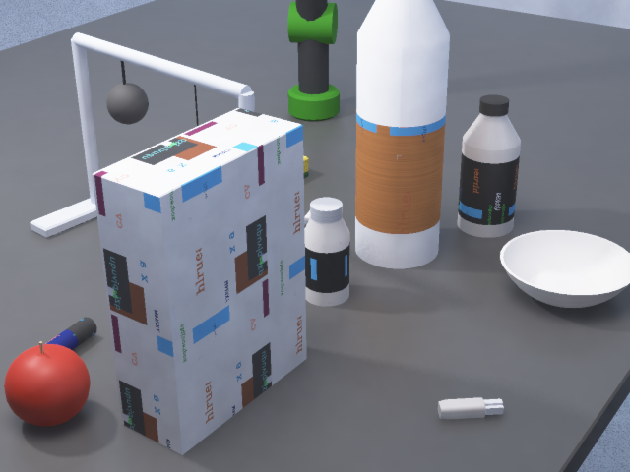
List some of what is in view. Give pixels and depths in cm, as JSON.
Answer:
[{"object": "bottle", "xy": [489, 171], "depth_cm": 106.8}]

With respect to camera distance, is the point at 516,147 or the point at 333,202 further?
the point at 516,147

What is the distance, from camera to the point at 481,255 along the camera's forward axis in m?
1.069

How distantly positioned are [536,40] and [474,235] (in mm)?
740

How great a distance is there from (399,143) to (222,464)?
364 mm

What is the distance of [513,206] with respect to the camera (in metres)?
1.103

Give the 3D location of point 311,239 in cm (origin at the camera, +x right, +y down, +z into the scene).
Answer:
(-0.3, 0.3, 95.5)

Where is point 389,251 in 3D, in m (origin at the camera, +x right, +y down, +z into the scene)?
(0.075, 0.015, 1.037)

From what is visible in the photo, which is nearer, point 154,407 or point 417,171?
point 154,407

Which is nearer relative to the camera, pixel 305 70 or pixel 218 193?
pixel 218 193

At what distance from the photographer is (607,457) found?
222.0 centimetres

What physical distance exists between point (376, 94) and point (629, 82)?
0.720 metres

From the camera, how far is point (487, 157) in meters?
1.062

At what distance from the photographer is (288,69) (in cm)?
161.4

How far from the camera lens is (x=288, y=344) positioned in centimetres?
87.2

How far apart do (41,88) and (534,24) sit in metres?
0.865

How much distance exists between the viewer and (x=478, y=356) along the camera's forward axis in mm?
905

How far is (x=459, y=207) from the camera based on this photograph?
1117 mm
